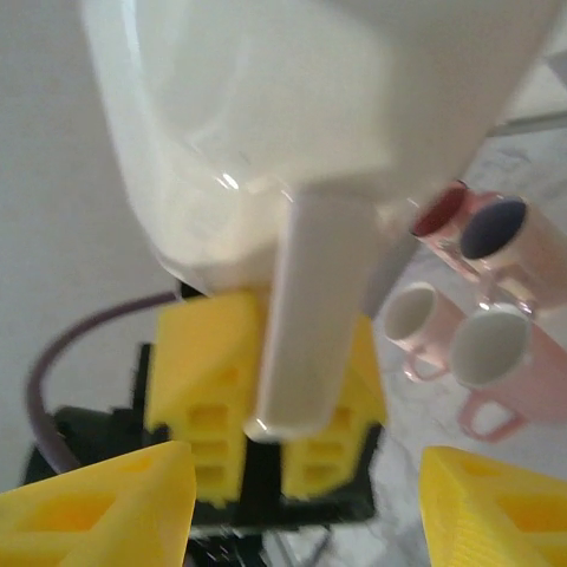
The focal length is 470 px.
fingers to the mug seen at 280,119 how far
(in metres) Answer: 0.066 metres.
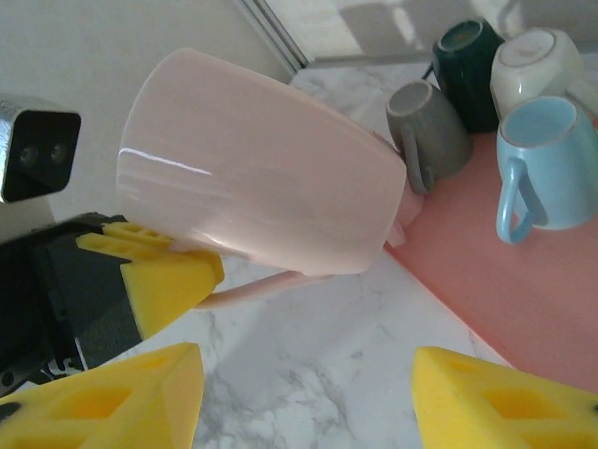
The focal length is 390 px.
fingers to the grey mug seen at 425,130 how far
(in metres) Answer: 0.369 metres.
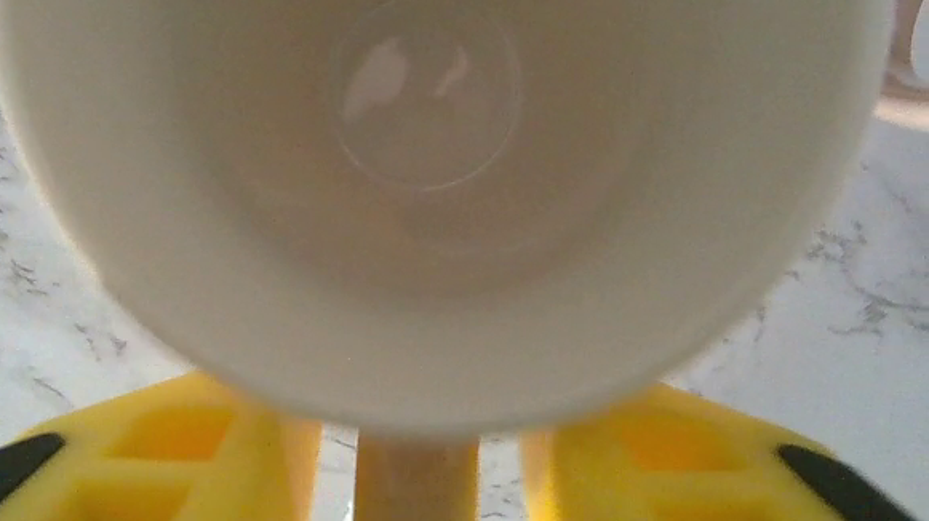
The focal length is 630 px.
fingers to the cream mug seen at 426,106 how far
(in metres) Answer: 0.066 metres.
